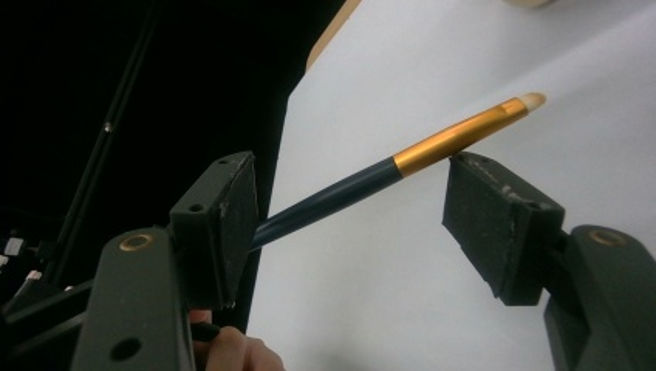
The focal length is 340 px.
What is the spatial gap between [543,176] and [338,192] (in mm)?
102

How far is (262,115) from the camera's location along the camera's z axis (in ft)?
4.29

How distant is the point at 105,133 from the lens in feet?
3.37

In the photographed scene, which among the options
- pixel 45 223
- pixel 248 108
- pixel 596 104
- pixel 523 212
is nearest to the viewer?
pixel 523 212

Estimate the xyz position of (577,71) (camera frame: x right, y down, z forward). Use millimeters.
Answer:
(111, -51, 147)

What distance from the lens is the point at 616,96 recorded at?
130 mm

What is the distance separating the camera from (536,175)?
0.498 ft

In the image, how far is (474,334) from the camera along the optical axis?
0.16 m

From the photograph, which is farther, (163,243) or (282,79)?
(282,79)

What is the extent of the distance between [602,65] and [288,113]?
0.48m

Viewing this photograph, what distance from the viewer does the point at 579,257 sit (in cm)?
6.3

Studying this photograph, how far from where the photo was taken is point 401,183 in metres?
0.24

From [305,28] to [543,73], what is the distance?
4.480 ft

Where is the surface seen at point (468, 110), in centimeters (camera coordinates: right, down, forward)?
(8.4, -4.5, 20.0)

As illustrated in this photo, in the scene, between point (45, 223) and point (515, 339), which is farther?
point (45, 223)

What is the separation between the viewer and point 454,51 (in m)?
0.23

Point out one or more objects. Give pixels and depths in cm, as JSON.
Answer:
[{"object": "paintbrush", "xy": [432, 146], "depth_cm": 9.4}]

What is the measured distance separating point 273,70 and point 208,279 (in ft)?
4.62
